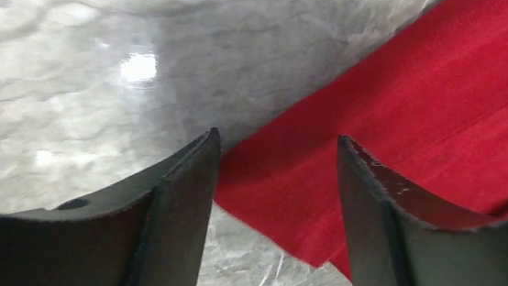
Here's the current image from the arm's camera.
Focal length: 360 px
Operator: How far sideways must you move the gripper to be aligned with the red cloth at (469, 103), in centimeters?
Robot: right 8.7 centimeters
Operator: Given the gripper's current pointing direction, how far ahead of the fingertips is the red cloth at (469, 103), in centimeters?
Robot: ~2.3 centimeters
